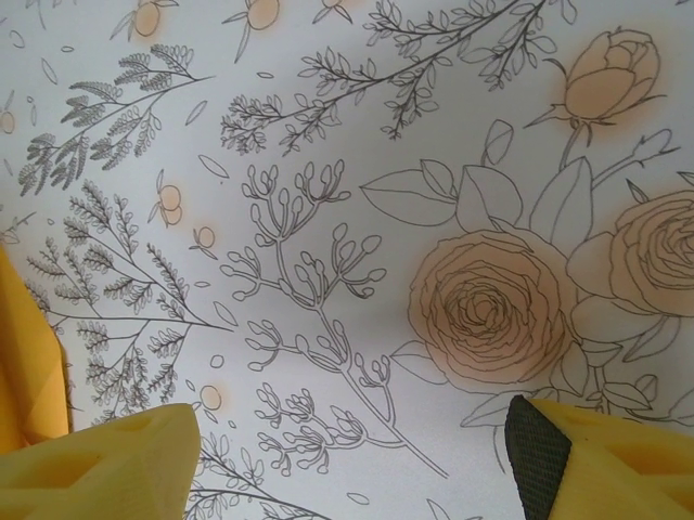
Depth reading at the flower-and-fern table cover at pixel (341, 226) (millimetres)? A rough figure will do. 118 mm
To line the hand up with the flower-and-fern table cover, how far left or right, and how far up or down (millimetres)? A rough figure will do. Left: 3 mm, up: 30 mm
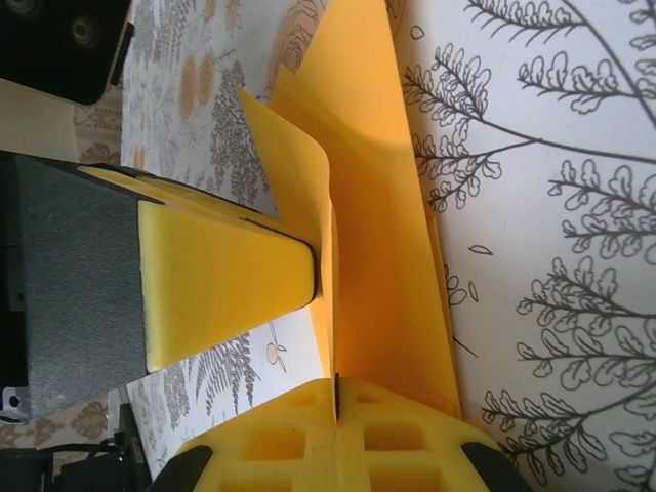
Depth reading at the flower-and-fern table cover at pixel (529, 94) (millimetres)? A rough figure will do. 67 mm
To line the hand up with the flower-and-fern table cover, how far left or right, and how far up or down (millimetres)? A rough figure will do. Right: 32 mm, up: 66 mm
